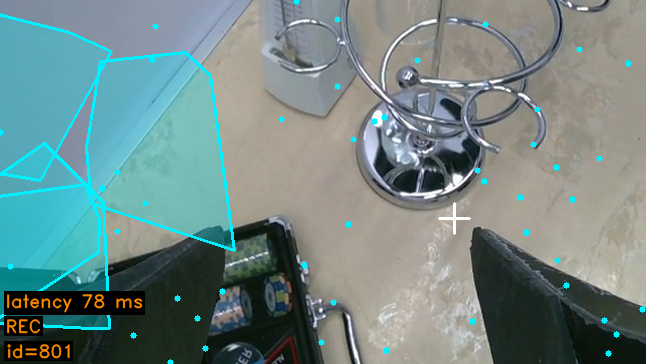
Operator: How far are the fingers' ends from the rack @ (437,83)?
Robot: 135 mm.
